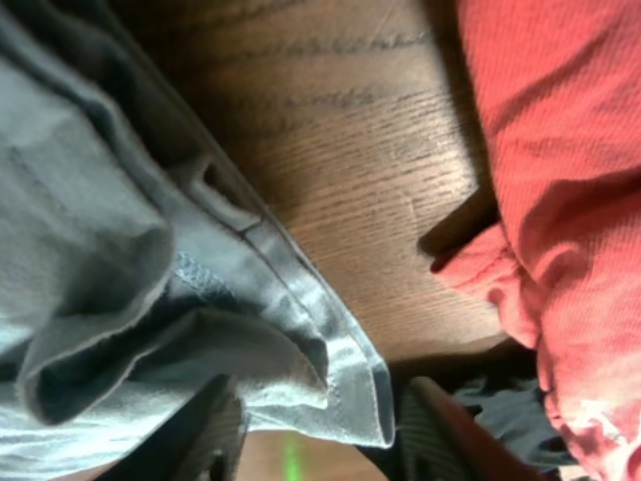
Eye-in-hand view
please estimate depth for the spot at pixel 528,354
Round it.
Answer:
Around 17 centimeters
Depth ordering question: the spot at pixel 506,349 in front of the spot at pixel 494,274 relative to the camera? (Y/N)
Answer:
N
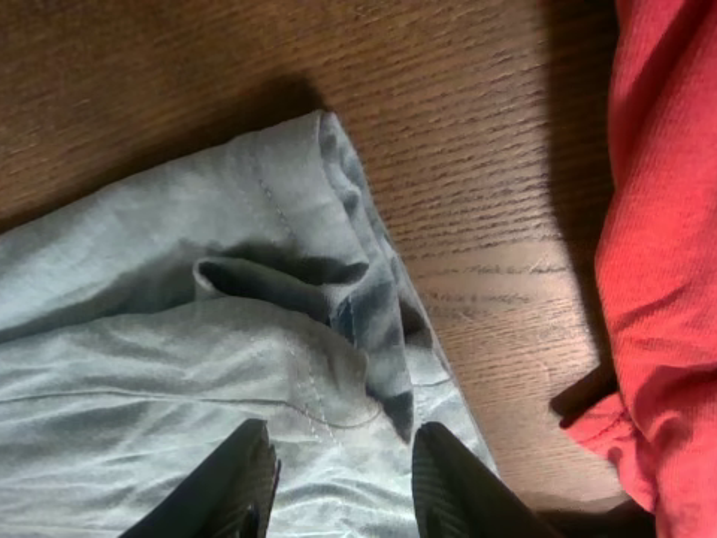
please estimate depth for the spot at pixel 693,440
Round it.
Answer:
Around 14 centimeters
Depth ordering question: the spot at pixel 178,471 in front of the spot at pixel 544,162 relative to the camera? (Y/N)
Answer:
N
